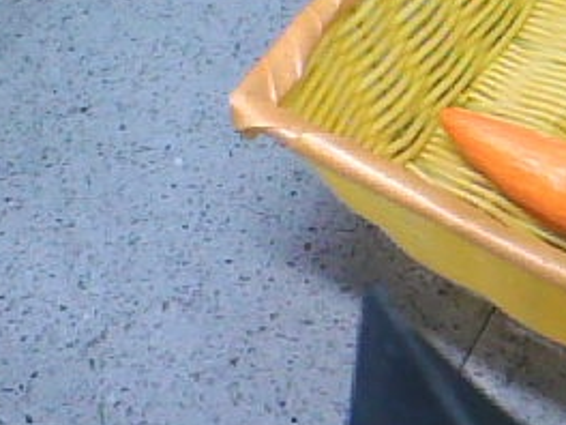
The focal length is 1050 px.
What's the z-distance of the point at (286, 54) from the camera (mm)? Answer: Approximately 316 millimetres.
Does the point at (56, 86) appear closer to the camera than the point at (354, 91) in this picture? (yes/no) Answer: No.
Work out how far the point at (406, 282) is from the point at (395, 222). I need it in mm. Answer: Approximately 59 millimetres.
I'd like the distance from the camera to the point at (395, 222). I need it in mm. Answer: Approximately 311 millimetres.
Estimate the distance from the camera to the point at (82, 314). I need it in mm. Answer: Approximately 348 millimetres.
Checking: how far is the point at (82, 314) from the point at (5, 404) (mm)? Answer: Approximately 39 millimetres.
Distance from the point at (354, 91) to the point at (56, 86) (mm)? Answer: Approximately 129 millimetres.
